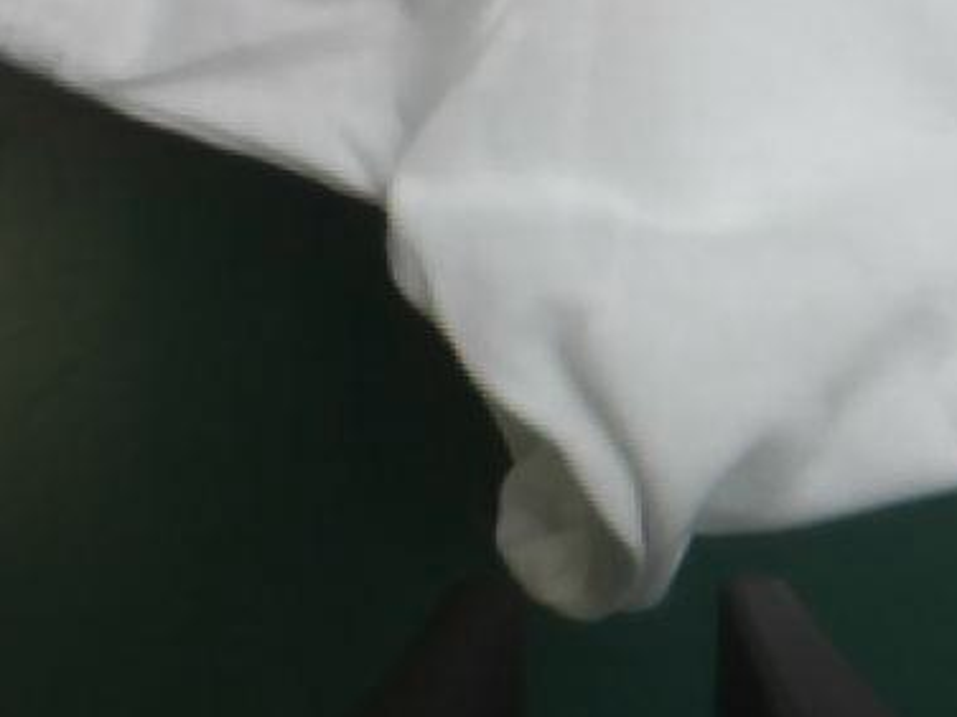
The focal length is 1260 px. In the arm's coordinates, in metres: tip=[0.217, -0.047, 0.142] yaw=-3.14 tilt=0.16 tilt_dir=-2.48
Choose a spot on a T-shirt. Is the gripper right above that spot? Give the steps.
T-shirt: at (576, 532)
Where the gripper would land: (584, 493)
Offset right in the picture ≈ -0.001 m
Offset up in the picture ≈ -0.008 m
Picture right, in the arm's axes = (cos(yaw), sin(yaw)) = (cos(-3.14), sin(-3.14)) = (-1.000, -0.002)
Picture up, in the arm's axes = (-sin(yaw), cos(yaw)) = (0.002, -1.000)
Move = offset right × picture right + offset up × picture up = -0.001 × (-1.000, -0.002) + (-0.008) × (0.002, -1.000) = (0.001, 0.008) m
Target = tip + move = (0.217, -0.047) + (0.001, 0.008) = (0.218, -0.039) m
Distance to move = √(0.001² + 0.008²) = 0.008 m
Lined up (within 0.02 m)? 0.008 < 0.02, so yes
